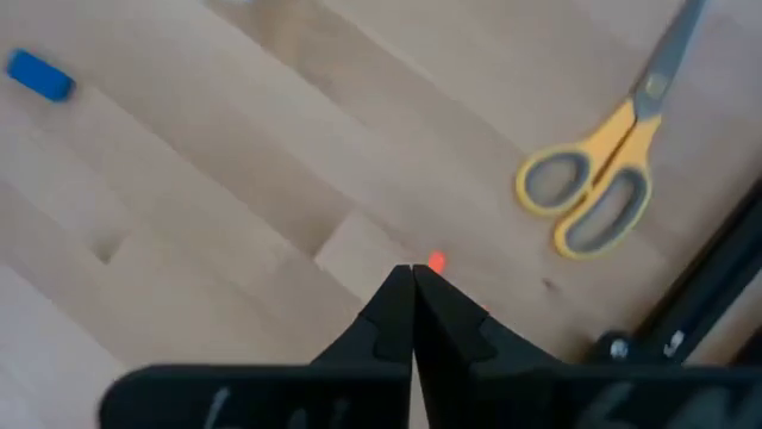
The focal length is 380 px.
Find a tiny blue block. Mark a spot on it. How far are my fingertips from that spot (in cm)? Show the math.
Where the fingertips would meet: pixel (417, 278), depth ≈ 10.9 cm
Tiny blue block: pixel (30, 70), depth ≈ 27.2 cm
Ahead = object depth - fingertip depth = 27.2 - 10.9 = 16.3 cm
Right of the fingertips ≈ -26.2 cm
Down from the fingertips ≈ -12.1 cm
Total distance = √(ahead² + right² + down²) = √(16.3² + (-26.2)² + (-12.1)²) = 33.1 cm
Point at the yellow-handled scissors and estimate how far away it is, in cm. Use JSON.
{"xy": [607, 156], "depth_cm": 23.2}
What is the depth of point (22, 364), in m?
0.280
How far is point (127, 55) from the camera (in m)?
0.270
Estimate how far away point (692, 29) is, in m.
0.229
